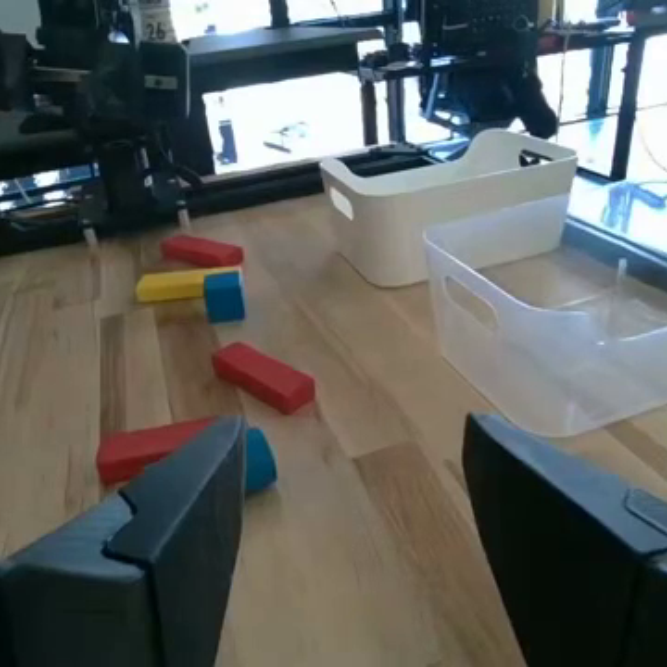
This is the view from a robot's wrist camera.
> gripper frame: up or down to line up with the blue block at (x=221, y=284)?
Down
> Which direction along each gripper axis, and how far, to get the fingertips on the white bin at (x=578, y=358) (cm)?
Right by 12.5 centimeters, then down by 5.7 centimeters, then forward by 17.4 centimeters
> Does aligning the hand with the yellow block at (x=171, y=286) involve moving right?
No
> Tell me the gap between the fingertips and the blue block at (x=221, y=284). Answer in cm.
37.6 centimeters
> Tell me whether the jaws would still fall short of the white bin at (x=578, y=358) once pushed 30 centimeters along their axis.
No
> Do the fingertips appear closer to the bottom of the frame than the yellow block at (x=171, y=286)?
Yes
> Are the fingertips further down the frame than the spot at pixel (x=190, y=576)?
No
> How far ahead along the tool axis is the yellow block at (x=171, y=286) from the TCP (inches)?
15.8 inches
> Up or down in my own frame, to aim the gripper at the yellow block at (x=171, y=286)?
Down
